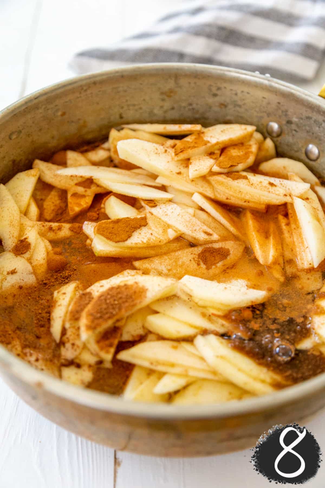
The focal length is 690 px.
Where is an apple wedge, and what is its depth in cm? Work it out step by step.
Pixel: (194, 261)
Opposite edges: (137, 269), (242, 252)
Span in pixels = √((242 - 137)² + (269 - 252)²) = 106 px
True span ≈ 7.0 cm
Depth = focal length · true span / span in pixels = 690 · 7.0 / 106 = 45.6 cm
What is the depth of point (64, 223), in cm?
48.3
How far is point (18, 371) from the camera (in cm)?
33.4
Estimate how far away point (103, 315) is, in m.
0.39
